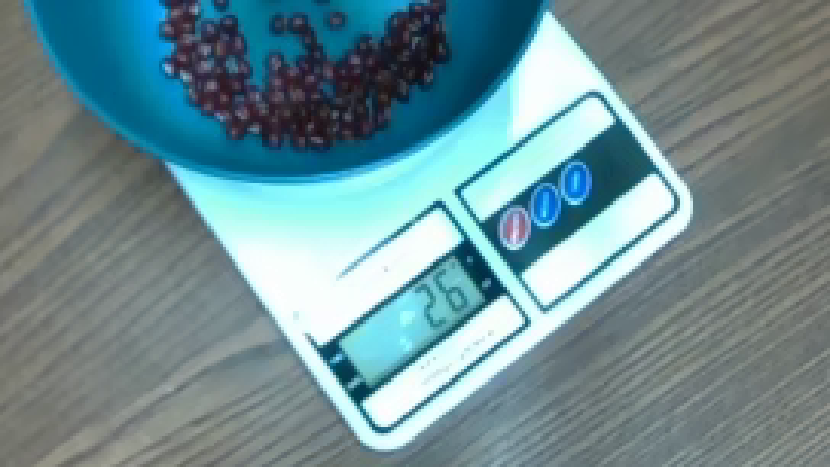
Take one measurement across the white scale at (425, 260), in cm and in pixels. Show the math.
Real size ≈ 15.1 cm
Edge pixels: (275, 316), (609, 85)
Apparent size = √((609 − 275)² + (316 − 85)²) = 406 px
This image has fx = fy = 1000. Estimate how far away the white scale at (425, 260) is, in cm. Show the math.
Distance from the camera = focal length × real size ÷ apparent size = 1000 × 15.1 ÷ 406 = 37.2 cm
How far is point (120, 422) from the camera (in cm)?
36.3
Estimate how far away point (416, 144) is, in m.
0.29
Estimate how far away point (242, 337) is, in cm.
37.2
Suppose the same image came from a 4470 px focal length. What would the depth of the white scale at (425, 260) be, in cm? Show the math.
Distance from the camera = focal length × real size ÷ apparent size = 4470 × 15.1 ÷ 406 = 166.2 cm
